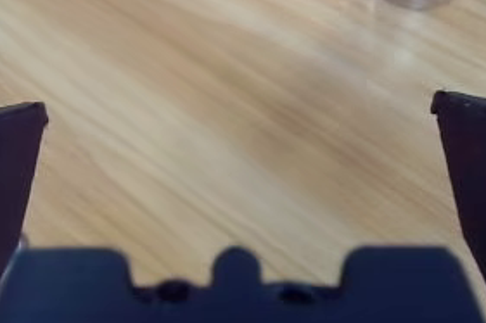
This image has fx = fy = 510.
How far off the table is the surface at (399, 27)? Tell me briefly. The surface at (399, 27) is 0.0 cm above the table.
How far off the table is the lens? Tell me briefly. The camera is 33.4 cm above the table.
